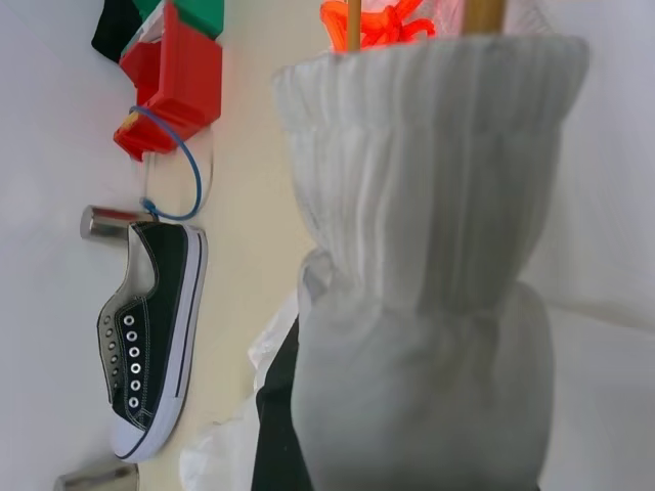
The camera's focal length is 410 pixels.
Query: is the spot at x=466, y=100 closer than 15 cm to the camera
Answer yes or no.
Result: yes
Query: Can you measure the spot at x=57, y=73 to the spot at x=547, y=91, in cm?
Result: Around 63.8 cm.
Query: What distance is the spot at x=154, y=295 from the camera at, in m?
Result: Its depth is about 0.443 m.
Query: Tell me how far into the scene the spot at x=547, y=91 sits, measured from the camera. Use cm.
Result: 11.5 cm from the camera.
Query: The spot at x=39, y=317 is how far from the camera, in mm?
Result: About 483 mm.
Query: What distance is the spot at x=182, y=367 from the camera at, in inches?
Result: The depth is 17.1 in.
